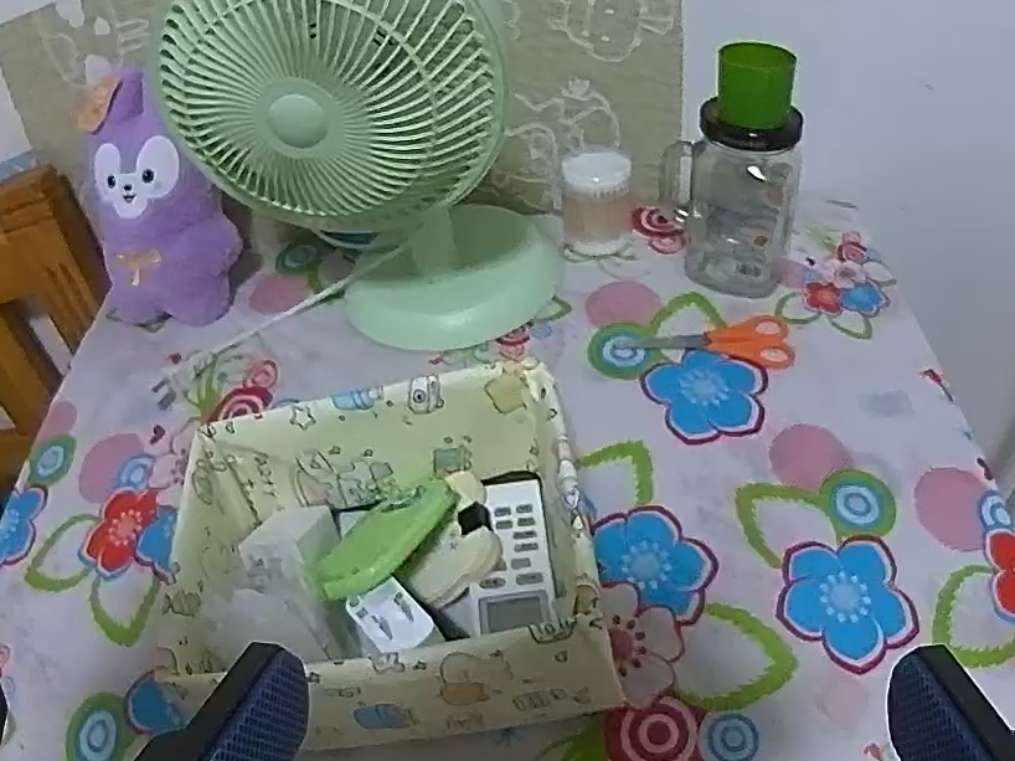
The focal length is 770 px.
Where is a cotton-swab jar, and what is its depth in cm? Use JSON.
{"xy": [597, 202], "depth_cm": 57.1}
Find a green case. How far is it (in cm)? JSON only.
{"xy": [386, 540], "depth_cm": 35.7}
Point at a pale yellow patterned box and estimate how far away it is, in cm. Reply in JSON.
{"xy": [467, 699], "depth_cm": 31.4}
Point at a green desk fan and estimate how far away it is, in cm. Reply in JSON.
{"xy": [336, 116], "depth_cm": 35.7}
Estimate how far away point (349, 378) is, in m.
0.53
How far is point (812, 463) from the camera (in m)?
0.46
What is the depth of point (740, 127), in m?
0.47
